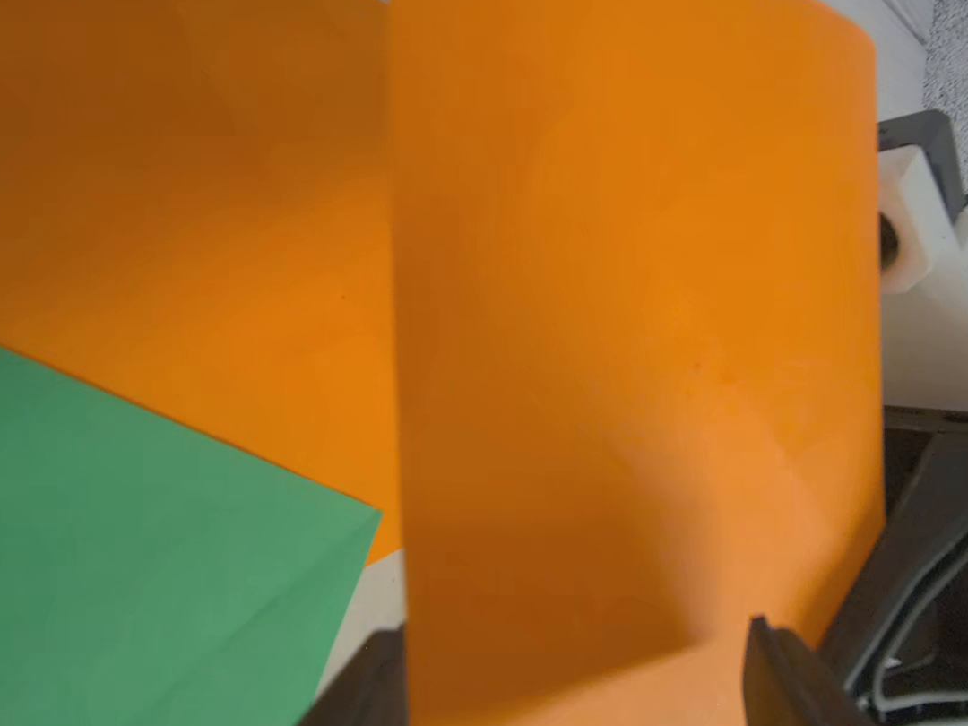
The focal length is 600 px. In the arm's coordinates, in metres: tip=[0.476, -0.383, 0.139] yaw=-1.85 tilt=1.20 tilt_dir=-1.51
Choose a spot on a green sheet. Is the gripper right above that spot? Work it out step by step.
Green sheet: at (16, 599)
Going straight down, the gripper lands at: (106, 503)
Offset right in the picture ≈ -0.018 m
Offset up in the picture ≈ -0.010 m
Picture right, in the arm's axes = (cos(yaw), sin(yaw)) = (cos(-1.85), sin(-1.85)) = (-0.276, -0.961)
Picture up, in the arm's axes = (-sin(yaw), cos(yaw)) = (0.961, -0.276)
Move = offset right × picture right + offset up × picture up = -0.018 × (-0.276, -0.961) + (-0.010) × (0.961, -0.276) = (-0.005, 0.020) m
New position = tip + move = (0.476, -0.383) + (-0.005, 0.020) = (0.471, -0.363) m
Length of the move = √((-0.005)² + 0.020²) = 0.021 m
Lined up (within 0.02 m)? 0.021 ≥ 0.02, so no
